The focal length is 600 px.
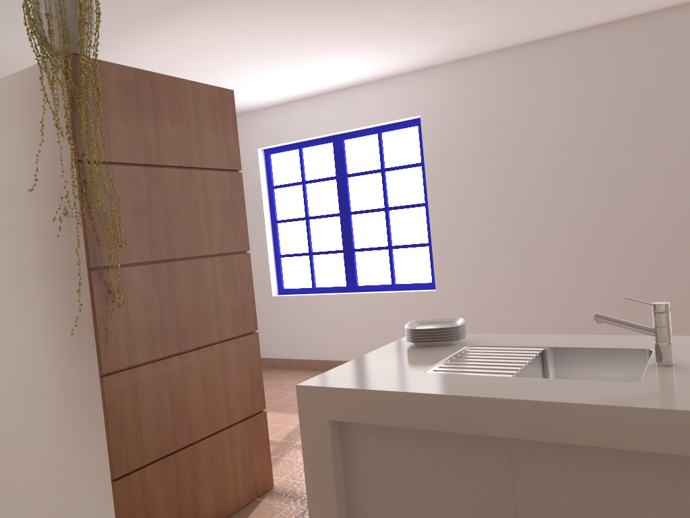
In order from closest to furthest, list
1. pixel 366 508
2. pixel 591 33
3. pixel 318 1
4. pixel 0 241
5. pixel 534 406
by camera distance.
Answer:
pixel 534 406
pixel 366 508
pixel 0 241
pixel 318 1
pixel 591 33

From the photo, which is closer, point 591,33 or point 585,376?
point 585,376

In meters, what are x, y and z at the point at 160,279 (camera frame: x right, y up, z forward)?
(-0.77, -0.09, 2.49)

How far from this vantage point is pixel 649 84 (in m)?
3.97

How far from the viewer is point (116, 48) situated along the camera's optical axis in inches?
143

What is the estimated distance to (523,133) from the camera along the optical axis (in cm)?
443

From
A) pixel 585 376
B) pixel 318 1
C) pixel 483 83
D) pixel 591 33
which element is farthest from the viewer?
pixel 483 83

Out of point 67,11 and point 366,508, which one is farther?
point 67,11

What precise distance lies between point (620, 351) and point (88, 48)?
7.07ft

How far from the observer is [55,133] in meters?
2.26

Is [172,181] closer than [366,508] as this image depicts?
No

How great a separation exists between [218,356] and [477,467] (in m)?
1.50

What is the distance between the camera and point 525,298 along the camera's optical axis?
14.8ft

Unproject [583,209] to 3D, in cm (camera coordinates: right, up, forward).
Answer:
(170, 35, 425)

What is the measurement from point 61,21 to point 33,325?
1.19 meters

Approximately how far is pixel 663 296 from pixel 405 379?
301 centimetres

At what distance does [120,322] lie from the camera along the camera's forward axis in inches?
91.2

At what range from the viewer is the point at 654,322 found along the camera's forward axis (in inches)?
64.6

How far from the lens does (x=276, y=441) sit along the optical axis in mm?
3718

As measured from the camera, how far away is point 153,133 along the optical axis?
2509 mm

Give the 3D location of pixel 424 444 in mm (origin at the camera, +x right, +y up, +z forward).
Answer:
(221, -512, 1654)

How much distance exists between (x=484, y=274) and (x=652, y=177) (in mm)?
1355

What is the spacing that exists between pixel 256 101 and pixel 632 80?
3.04 meters
